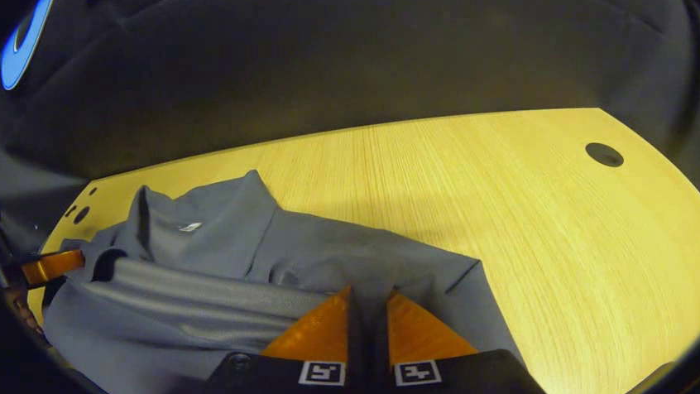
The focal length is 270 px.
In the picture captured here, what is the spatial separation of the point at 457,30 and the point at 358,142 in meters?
0.186

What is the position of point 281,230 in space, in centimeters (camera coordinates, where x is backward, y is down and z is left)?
(-20.5, 3.1, 5.4)

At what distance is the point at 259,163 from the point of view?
308 mm

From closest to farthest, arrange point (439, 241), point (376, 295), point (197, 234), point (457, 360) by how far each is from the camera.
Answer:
point (457, 360) < point (376, 295) < point (439, 241) < point (197, 234)

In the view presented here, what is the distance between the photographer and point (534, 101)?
28.5 cm

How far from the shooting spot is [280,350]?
84 mm

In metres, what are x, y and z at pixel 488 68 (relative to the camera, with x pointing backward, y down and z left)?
(-0.246, -0.169, -0.162)

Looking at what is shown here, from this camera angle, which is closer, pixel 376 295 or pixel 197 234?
pixel 376 295

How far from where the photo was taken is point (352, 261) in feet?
0.535

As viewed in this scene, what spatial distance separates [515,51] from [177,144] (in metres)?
0.482

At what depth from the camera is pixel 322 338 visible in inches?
3.75

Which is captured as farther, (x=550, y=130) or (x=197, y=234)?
(x=550, y=130)

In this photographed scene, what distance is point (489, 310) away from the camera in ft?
0.406

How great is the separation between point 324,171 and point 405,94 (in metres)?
0.141

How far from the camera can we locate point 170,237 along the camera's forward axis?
0.741ft

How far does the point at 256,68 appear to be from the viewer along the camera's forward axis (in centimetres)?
24.3

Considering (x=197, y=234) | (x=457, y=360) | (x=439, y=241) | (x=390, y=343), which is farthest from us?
(x=197, y=234)

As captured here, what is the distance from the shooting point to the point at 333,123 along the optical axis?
324 mm

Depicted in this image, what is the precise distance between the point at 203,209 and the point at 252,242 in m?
0.091

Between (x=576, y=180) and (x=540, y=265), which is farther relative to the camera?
(x=576, y=180)

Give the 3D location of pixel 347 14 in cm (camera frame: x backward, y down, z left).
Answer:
(-19.4, -19.4, 0.6)

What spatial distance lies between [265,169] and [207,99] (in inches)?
4.96

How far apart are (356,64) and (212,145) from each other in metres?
0.241
